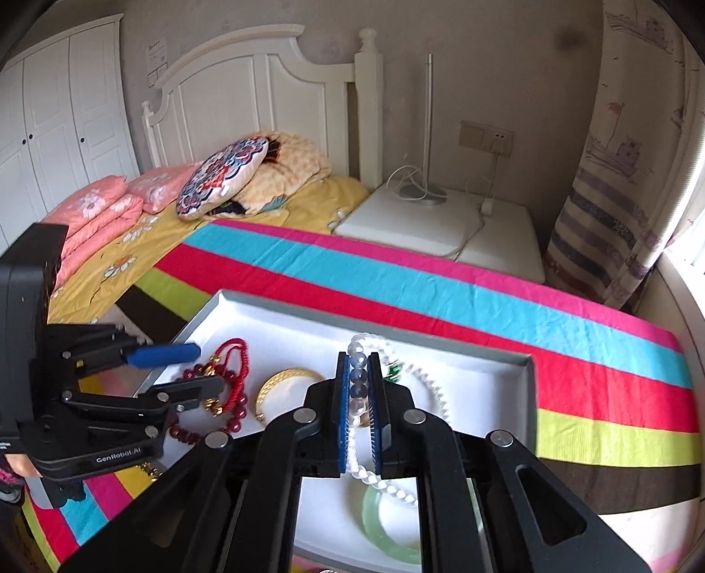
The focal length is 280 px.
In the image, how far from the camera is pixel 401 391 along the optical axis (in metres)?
0.090

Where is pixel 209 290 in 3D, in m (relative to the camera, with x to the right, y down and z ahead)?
(-0.172, 0.004, 0.306)

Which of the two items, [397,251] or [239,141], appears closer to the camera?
[397,251]

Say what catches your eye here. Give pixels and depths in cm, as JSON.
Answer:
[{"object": "beige blanket", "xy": [292, 168], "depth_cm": 85.8}, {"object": "lamp", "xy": [426, 130], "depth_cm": 72.1}, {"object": "patterned cushion", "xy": [224, 175], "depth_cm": 69.4}, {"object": "nightstand", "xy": [444, 225], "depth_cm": 68.0}]

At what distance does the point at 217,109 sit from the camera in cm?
98.7

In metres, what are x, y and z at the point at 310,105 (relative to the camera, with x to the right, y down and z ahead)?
(-0.152, -0.653, 0.849)

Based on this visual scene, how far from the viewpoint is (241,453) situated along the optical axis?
0.201 feet

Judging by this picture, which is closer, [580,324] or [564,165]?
[580,324]

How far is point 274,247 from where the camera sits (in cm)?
36.8

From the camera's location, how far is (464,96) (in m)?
0.669

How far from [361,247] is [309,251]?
0.219 feet

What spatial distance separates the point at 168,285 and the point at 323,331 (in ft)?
0.794

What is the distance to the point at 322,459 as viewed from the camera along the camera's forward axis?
6.1 cm

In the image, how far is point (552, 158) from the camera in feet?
2.132

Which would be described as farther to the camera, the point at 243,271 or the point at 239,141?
the point at 239,141

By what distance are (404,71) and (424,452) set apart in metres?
0.976

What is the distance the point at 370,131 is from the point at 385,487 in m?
0.941

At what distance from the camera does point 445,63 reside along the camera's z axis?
62.0 centimetres
